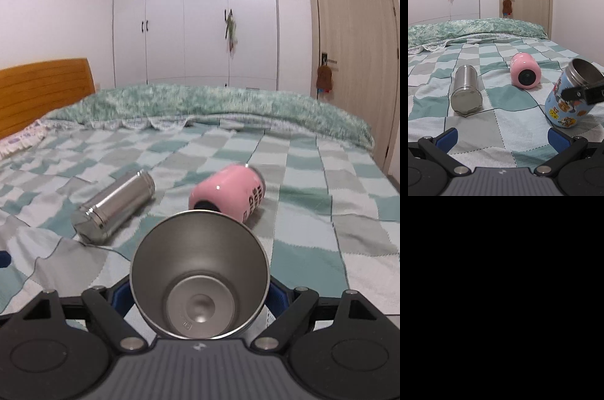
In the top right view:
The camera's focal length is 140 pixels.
Q: Along the viewing direction, how far away is the blue cartoon-sticker cup at pixel (565, 113) (centimeters)?
A: 21.9
Q: What does the pink cup at pixel (525, 74) measure across (centimeters)?
A: 8.2
Q: Which one is more distant from the lens: the green pillow roll at pixel (466, 28) or the pink cup at pixel (525, 74)?
A: green pillow roll
